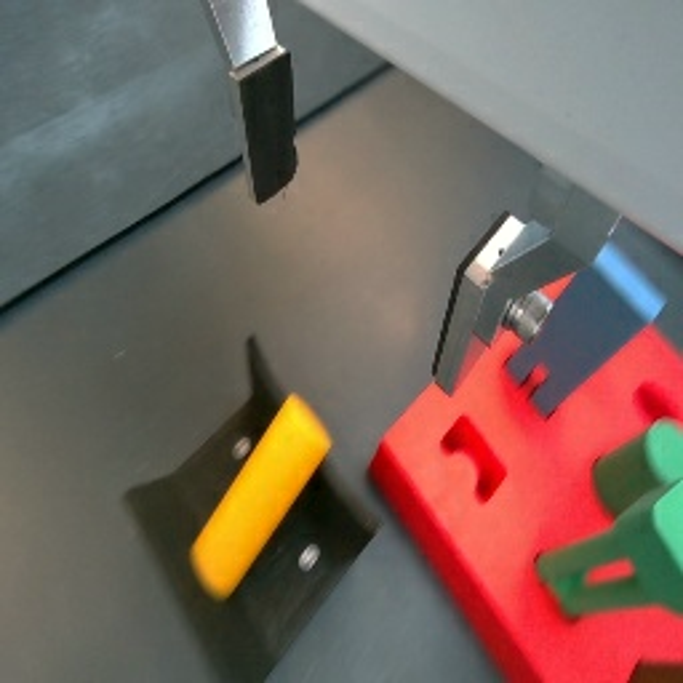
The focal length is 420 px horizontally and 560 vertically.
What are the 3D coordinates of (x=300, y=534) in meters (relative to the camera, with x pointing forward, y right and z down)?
(0.291, -0.024, 0.102)

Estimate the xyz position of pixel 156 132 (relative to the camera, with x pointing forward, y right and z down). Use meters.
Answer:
(0.373, -0.160, -0.142)

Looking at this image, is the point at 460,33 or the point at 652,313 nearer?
the point at 460,33

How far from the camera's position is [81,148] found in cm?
34.4

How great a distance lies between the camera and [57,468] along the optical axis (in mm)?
296

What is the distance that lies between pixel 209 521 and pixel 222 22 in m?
0.216

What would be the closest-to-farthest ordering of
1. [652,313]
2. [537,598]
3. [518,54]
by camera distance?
1. [518,54]
2. [652,313]
3. [537,598]

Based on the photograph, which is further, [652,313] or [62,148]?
[62,148]

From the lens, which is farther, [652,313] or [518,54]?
[652,313]

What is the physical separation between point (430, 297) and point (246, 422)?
190mm

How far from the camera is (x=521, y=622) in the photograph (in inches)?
9.71

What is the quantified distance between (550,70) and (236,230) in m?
0.352

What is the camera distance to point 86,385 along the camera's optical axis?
320 millimetres

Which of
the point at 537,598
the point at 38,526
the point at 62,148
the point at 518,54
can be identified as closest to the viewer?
the point at 518,54

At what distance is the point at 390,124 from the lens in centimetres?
47.2

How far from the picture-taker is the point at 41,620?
0.858ft

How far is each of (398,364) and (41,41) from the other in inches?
13.61

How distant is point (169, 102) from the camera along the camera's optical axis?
0.377 m

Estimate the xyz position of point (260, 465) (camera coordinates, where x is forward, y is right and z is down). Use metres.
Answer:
(0.248, -0.044, 0.056)

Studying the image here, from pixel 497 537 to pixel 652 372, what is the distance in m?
0.178

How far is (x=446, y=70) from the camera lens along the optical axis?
77 millimetres

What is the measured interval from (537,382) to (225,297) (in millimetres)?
258

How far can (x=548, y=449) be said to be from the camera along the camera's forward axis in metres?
0.291
